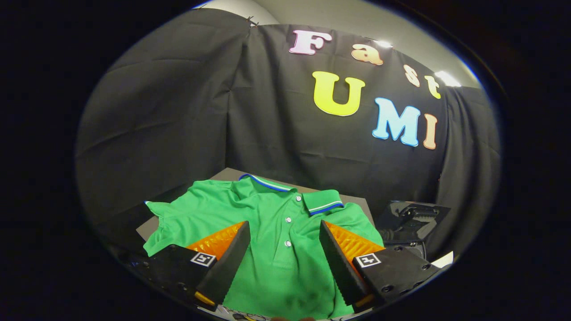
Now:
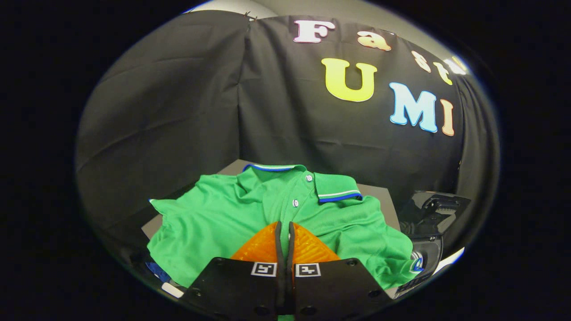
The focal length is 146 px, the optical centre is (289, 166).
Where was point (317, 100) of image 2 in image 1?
[304, 112]
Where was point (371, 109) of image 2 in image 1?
[355, 124]
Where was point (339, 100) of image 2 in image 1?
[325, 114]
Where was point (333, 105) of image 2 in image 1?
[319, 118]
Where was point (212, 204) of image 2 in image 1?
[207, 208]
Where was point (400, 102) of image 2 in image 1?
[383, 117]
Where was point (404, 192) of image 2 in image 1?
[381, 202]
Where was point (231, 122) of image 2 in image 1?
[219, 129]
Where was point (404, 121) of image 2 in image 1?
[385, 135]
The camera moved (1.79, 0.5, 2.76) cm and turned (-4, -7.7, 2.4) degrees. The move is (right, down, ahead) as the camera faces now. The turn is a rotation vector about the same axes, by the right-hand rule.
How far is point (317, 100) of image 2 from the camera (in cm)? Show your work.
Match in image 1: (304, 112)
Lens distortion: too large to triangulate
Depth by eye ~ 70.8 cm
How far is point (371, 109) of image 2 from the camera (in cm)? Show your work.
Match in image 1: (355, 124)
Lens distortion: too large to triangulate
Depth by eye ~ 66.2 cm
